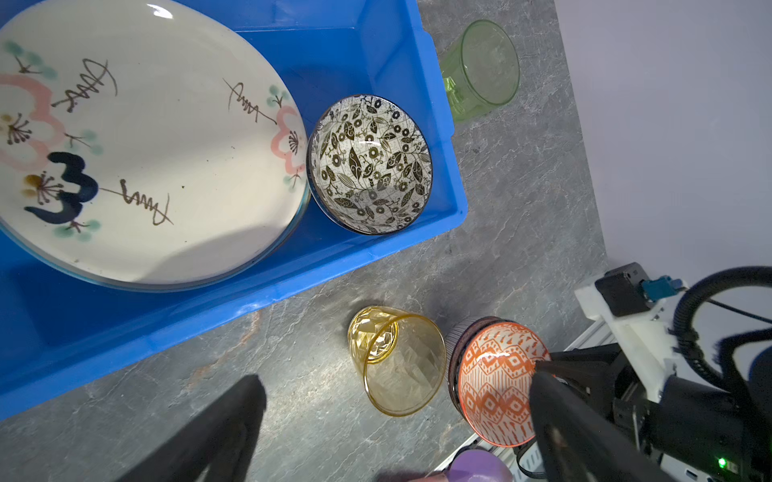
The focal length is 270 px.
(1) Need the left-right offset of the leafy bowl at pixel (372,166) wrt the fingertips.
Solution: 1.7cm left or so.
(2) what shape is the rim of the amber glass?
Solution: The rim of the amber glass is round.
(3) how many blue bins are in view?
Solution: just one
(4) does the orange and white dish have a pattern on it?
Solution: yes, it's patterned
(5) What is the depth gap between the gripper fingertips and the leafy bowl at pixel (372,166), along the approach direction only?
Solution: 23.3cm in the pointing direction.
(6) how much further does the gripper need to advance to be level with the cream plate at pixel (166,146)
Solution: Still 16.4cm.
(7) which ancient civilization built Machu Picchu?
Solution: Machu Picchu was built by the Inca in the 15th century.
